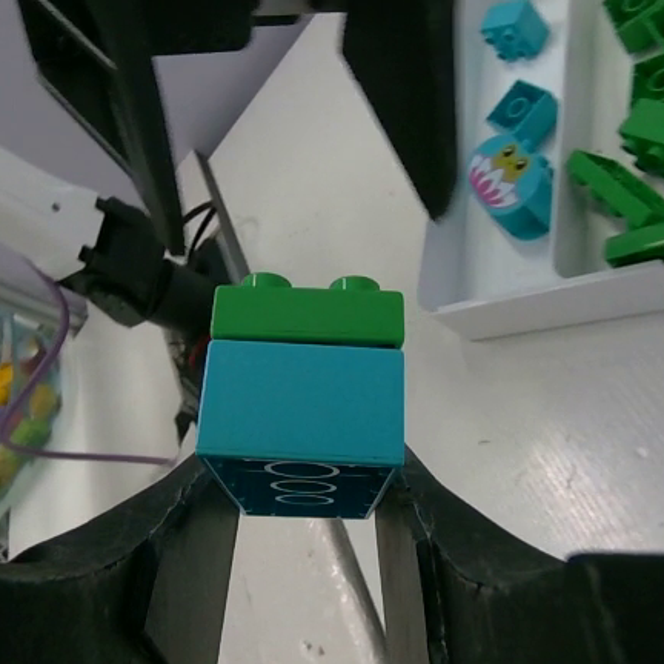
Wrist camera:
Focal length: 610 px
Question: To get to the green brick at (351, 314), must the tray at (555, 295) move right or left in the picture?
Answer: Left.

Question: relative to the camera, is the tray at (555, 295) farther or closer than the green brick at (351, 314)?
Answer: Farther.

